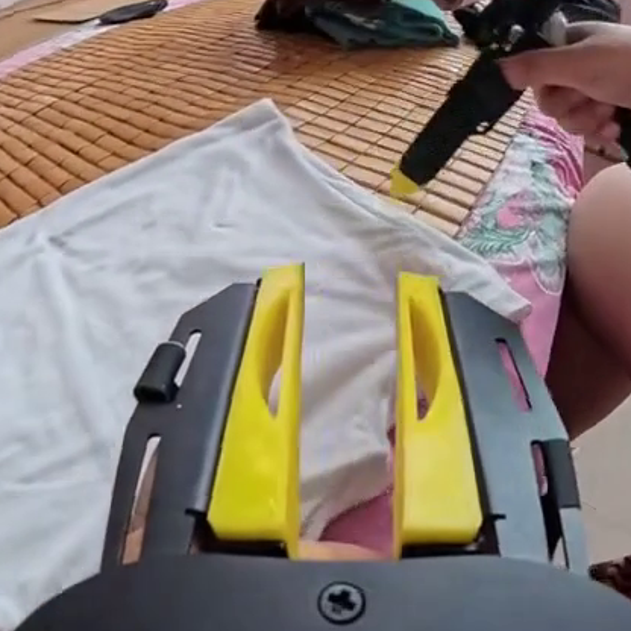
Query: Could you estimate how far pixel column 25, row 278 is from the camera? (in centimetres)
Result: 28.2 cm
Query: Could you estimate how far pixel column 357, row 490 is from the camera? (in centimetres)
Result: 20.0 cm
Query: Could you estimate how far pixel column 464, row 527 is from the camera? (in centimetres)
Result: 6.2 cm
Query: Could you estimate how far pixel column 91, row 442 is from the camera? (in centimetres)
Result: 20.9 cm
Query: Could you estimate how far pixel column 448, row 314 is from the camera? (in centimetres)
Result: 10.1 cm
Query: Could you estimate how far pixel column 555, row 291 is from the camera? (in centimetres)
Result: 31.5 cm
